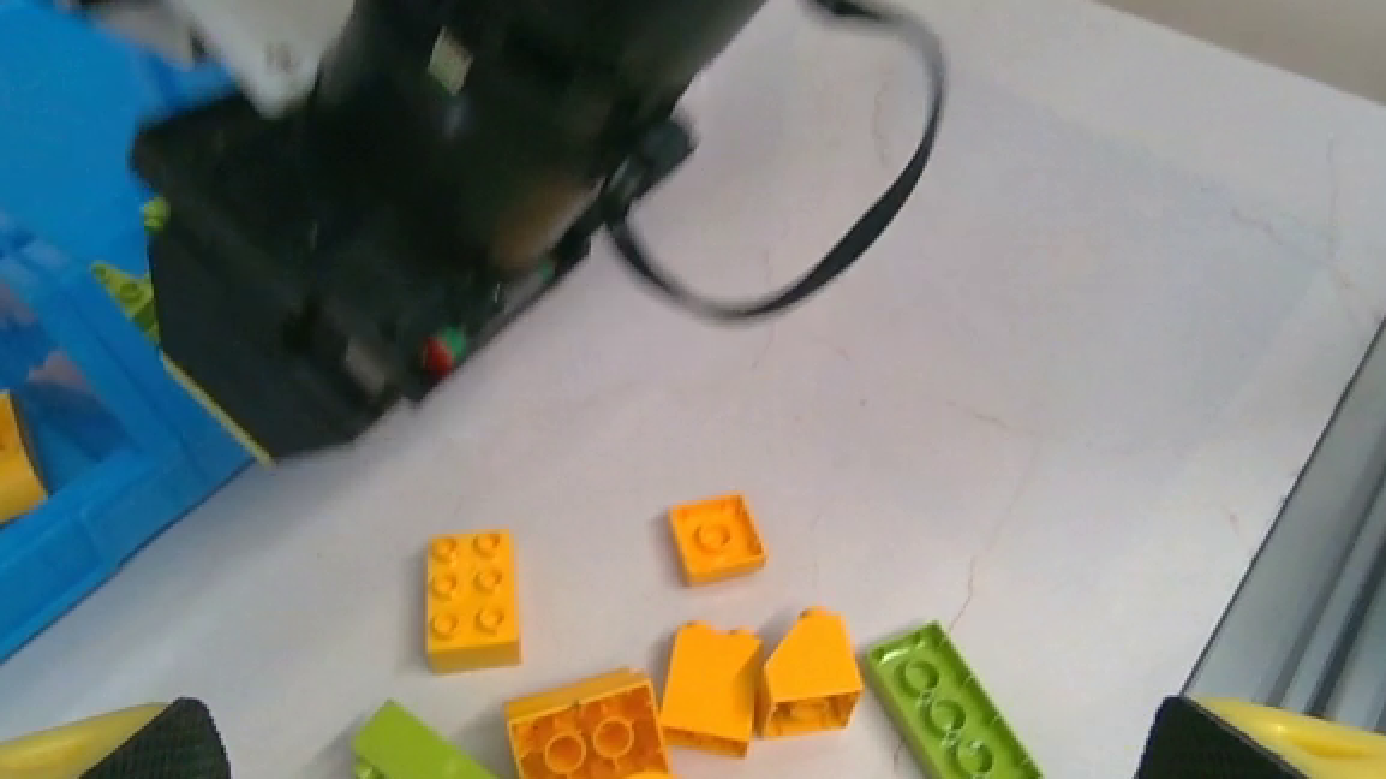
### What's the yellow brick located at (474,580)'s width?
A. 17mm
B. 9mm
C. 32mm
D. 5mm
C.

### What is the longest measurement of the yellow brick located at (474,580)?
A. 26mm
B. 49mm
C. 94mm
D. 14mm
B.

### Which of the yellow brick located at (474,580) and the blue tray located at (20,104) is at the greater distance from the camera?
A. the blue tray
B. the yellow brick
A.

